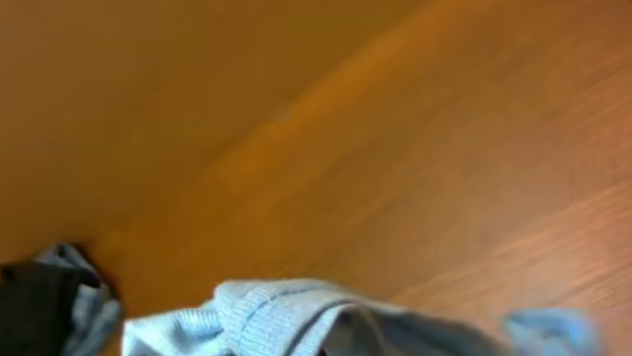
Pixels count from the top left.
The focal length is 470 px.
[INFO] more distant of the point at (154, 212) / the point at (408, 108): point at (154, 212)
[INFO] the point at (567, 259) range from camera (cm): 48.2
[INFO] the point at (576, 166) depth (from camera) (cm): 51.3
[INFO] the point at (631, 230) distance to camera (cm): 46.5
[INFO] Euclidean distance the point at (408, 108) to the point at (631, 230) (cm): 29.5
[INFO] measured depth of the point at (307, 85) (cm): 76.0
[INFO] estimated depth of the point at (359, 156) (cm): 66.3
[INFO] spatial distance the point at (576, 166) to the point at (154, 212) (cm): 66.3
